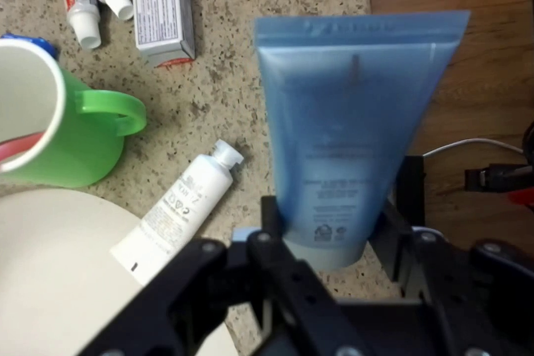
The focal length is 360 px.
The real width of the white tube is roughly 33 mm.
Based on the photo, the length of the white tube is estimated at 114 mm.
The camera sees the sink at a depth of 279 mm.
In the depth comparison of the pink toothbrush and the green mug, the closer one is the pink toothbrush.
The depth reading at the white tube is 243 mm.
